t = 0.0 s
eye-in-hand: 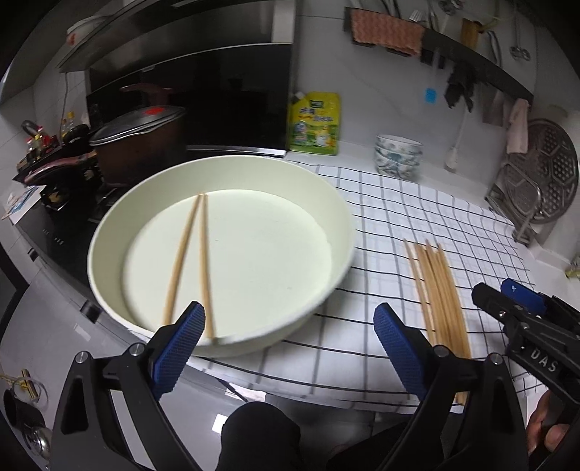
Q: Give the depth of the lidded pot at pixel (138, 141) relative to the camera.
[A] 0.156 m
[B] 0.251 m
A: B
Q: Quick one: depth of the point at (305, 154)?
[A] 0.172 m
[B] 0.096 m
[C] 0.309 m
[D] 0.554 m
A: D
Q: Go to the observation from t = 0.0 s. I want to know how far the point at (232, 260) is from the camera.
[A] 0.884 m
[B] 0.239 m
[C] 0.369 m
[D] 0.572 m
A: B
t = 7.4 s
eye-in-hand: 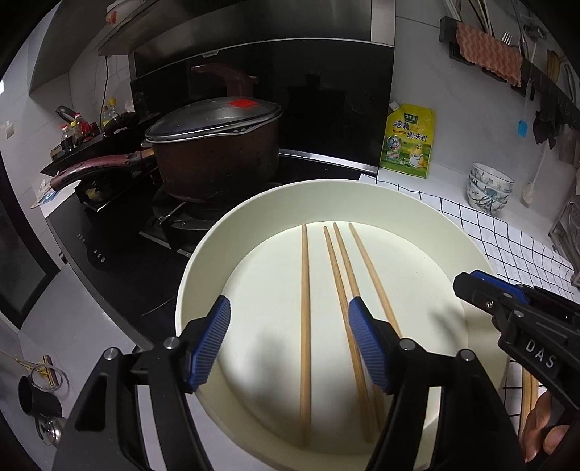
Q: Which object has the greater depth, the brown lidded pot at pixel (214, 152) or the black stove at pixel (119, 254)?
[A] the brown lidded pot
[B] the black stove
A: B
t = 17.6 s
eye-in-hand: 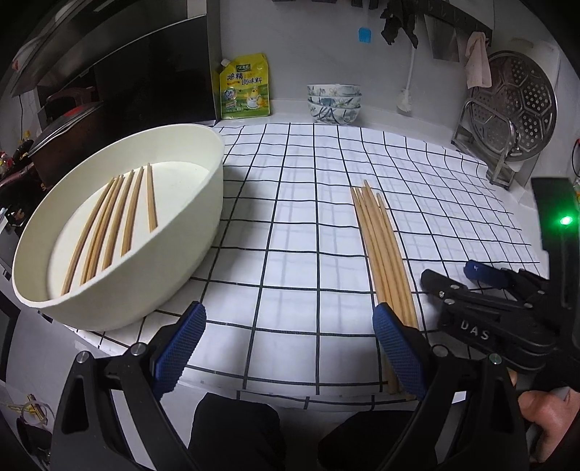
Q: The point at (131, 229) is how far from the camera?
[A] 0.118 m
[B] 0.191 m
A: B
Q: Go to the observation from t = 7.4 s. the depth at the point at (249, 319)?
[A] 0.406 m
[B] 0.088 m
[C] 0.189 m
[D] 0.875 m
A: C
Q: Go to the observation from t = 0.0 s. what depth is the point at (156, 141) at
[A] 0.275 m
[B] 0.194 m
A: A
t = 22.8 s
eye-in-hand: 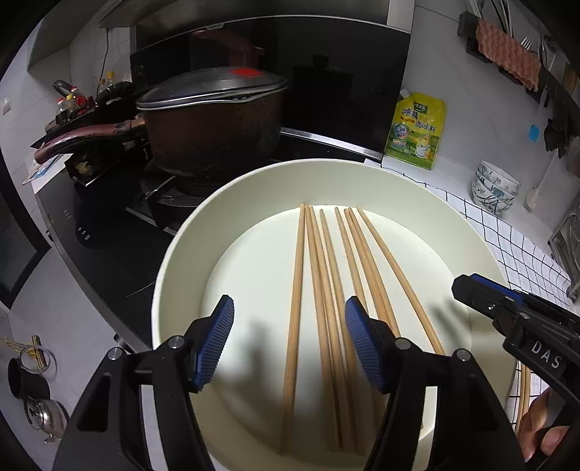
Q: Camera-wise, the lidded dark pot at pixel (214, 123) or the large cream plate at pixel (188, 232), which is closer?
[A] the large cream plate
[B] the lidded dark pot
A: A
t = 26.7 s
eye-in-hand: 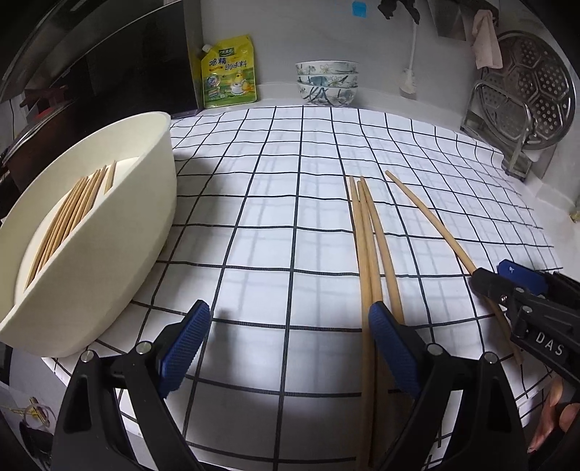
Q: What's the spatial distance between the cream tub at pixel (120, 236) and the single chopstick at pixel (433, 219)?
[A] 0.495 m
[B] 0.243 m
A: B
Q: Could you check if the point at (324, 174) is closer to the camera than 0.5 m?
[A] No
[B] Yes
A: B
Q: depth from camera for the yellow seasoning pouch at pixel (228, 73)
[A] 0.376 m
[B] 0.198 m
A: A
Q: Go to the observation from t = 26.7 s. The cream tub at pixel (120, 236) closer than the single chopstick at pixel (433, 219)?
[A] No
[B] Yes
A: B
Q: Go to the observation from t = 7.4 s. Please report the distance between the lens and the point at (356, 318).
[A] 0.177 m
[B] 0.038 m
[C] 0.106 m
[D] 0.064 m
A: C
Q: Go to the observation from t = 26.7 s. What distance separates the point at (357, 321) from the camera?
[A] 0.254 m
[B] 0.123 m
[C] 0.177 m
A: B
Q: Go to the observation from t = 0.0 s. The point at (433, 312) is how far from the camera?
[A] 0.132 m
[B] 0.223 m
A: B
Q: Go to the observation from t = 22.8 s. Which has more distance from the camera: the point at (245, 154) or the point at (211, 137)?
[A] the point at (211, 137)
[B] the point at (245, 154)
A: B
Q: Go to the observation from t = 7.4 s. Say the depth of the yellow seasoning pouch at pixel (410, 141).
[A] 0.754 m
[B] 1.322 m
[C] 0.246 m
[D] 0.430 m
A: D
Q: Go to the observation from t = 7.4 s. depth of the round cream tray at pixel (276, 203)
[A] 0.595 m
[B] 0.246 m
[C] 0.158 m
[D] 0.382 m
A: B
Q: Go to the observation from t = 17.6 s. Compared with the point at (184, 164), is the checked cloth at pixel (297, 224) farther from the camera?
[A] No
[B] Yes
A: A
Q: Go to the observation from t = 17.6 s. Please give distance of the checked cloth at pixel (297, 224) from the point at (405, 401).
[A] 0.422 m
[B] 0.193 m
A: B
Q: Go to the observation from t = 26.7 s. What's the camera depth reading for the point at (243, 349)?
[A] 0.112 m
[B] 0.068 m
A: A
